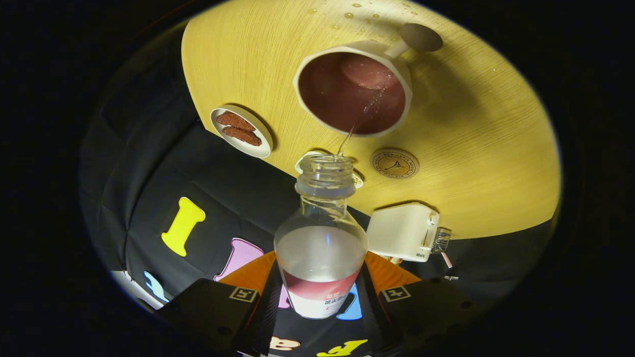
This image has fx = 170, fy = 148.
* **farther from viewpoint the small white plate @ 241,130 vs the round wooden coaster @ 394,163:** The small white plate
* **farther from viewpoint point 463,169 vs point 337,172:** Point 463,169
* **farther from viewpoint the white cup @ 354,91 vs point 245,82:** Point 245,82
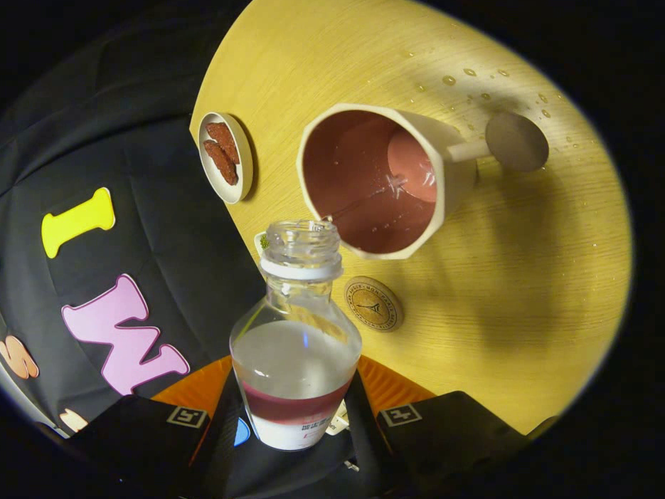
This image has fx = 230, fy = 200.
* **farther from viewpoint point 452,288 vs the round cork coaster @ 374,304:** The round cork coaster @ 374,304
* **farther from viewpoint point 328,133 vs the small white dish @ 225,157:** The small white dish @ 225,157
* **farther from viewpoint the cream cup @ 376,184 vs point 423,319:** Point 423,319
